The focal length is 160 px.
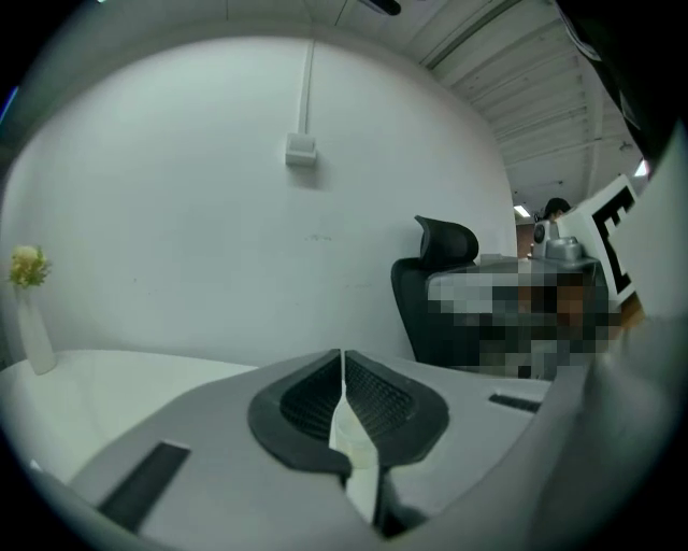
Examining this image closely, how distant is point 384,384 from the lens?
68 mm

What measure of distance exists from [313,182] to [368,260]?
299mm

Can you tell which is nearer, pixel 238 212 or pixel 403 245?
pixel 238 212

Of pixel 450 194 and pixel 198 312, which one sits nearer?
pixel 198 312

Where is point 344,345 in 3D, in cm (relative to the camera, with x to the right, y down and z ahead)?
(-0.2, 22.3, 47.4)

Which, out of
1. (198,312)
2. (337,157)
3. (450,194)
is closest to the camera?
(198,312)

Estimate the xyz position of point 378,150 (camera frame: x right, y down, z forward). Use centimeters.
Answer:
(13.1, -47.9, 53.3)

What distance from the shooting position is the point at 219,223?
1.188 ft

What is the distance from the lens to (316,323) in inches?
17.72

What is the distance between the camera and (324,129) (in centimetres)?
46.5

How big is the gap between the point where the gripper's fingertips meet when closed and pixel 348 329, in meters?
0.389

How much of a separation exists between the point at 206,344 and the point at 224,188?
1.424 feet

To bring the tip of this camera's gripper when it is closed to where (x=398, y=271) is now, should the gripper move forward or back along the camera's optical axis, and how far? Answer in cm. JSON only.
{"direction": "forward", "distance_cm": 32.3}

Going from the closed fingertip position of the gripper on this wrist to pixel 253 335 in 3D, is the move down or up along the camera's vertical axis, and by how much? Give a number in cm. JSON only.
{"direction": "down", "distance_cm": 11.4}

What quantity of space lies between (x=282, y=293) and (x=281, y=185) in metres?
0.312

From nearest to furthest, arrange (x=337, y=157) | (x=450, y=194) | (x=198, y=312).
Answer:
(x=198, y=312), (x=337, y=157), (x=450, y=194)

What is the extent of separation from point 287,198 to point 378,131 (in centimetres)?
49.3

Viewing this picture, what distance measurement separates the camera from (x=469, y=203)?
71.2 cm

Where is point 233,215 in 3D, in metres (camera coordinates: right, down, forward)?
(-0.302, -0.157, 0.377)

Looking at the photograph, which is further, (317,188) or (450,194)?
(450,194)

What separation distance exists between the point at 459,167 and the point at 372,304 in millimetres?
926

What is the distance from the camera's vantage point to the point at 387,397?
66mm

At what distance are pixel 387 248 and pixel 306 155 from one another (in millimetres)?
383

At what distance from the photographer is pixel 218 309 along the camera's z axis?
0.360 meters

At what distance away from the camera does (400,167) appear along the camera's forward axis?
563mm

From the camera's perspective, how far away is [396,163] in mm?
557

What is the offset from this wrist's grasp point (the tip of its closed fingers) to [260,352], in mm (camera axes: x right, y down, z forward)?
(-239, 164, 281)
